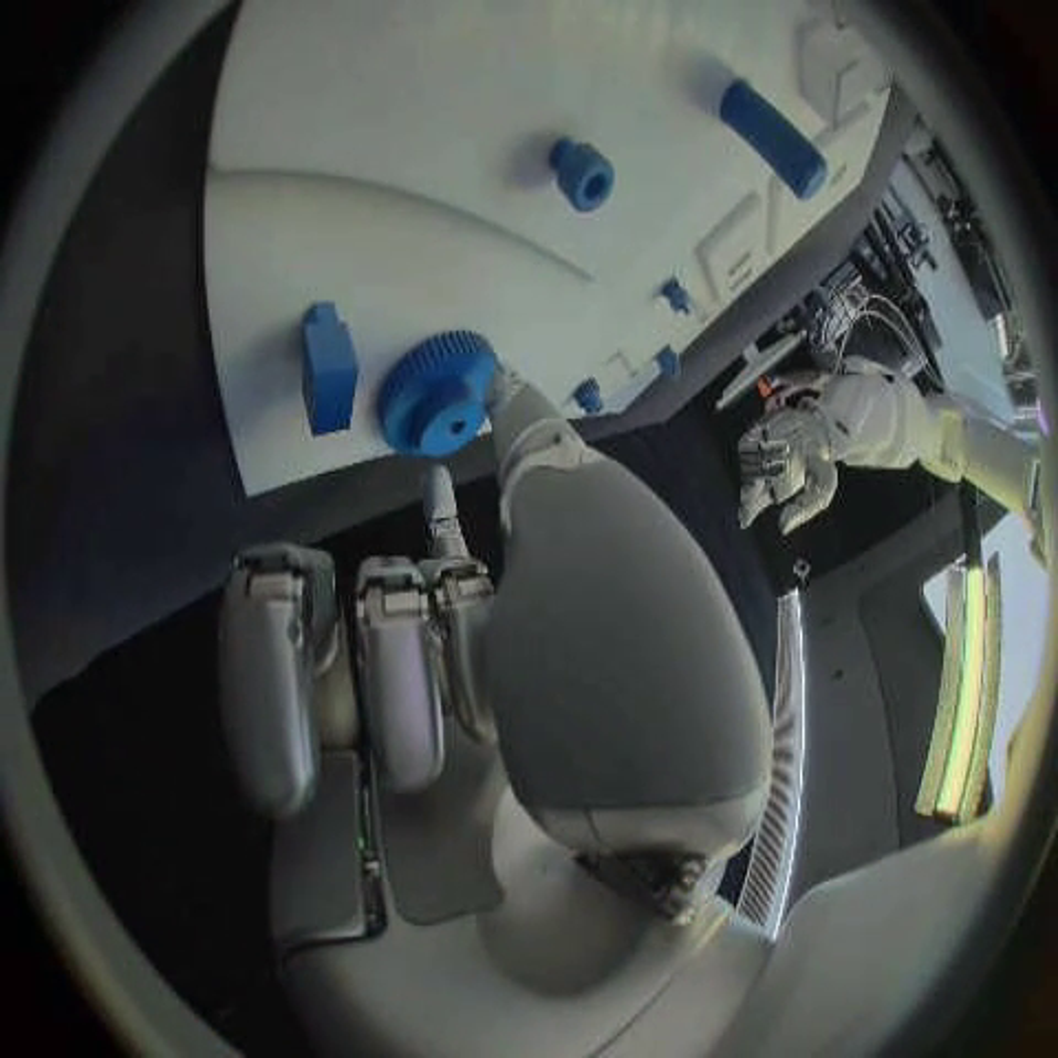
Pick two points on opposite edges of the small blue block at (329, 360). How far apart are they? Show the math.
Real size ~ 3.3 cm
Edges: (327, 302), (332, 432)
Size in pixels = sqrt((332 - 327)**2 + (432 - 302)**2) = 130 px
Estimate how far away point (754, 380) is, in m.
1.169
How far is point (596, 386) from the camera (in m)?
0.228
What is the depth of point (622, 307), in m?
0.164
